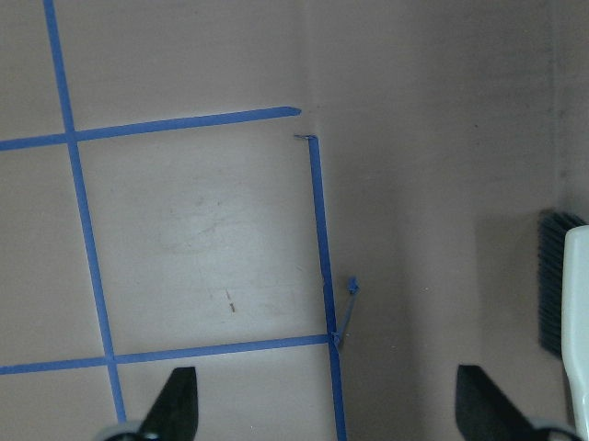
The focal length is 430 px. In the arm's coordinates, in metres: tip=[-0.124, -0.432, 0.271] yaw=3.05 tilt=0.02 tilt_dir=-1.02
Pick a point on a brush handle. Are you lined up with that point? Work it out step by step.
Brush handle: pixel (571, 293)
Spot straight below the gripper: (314, 250)
Offset right in the picture ≈ 0.235 m
Offset up in the picture ≈ -0.036 m
Picture right, in the arm's axes = (cos(yaw), sin(yaw)) = (cos(3.05), sin(3.05)) = (-0.996, 0.091)
Picture up, in the arm's axes = (-sin(yaw), cos(yaw)) = (-0.091, -0.996)
Move = offset right × picture right + offset up × picture up = 0.235 × (-0.996, 0.091) + (-0.036) × (-0.091, -0.996) = (-0.231, 0.057) m
New position = tip + move = (-0.124, -0.432) + (-0.231, 0.057) = (-0.355, -0.375) m
Distance to move = √((-0.231)² + 0.057²) = 0.238 m
Lined up (within 0.02 m)? 0.238 ≥ 0.02, so no
